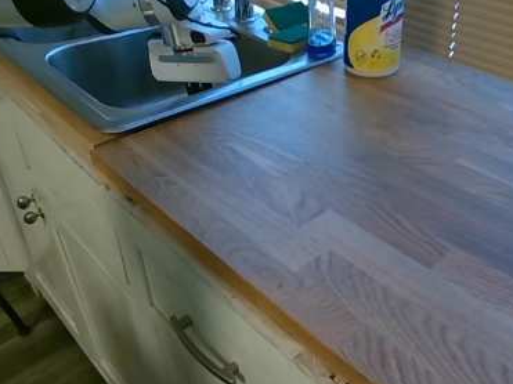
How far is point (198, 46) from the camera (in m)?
0.992
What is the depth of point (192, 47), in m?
0.998
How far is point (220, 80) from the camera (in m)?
1.015
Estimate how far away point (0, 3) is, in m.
0.494
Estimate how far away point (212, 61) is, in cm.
100.7
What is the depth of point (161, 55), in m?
1.064
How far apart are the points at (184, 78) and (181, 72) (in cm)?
1.2
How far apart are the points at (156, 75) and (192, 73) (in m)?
0.098
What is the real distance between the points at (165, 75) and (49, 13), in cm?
58.0
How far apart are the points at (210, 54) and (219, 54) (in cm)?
2.6
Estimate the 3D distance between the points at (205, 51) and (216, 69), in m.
0.038
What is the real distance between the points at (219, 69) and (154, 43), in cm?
16.3
